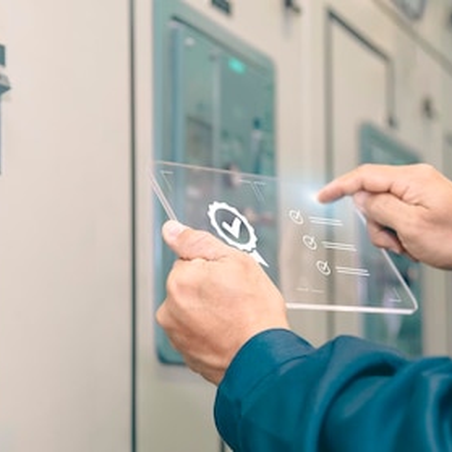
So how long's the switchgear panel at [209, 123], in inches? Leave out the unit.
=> 21.7
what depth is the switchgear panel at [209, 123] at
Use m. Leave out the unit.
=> 2.929
